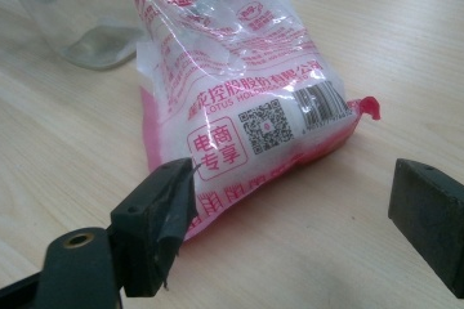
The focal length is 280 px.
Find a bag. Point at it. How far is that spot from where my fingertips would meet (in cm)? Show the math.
Where the fingertips would meet: at (288, 170), depth ≈ 11.2 cm
Bag: at (245, 97), depth ≈ 13.6 cm
Ahead = object depth - fingertip depth = 13.6 - 11.2 = 2.4 cm
Right of the fingertips ≈ -1.9 cm
Down from the fingertips ≈ -3.4 cm
Total distance = √(ahead² + right² + down²) = √(2.4² + (-1.9)² + (-3.4)²) = 4.6 cm
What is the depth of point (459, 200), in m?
0.069
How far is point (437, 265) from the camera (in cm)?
7.6
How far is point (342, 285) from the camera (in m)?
0.132
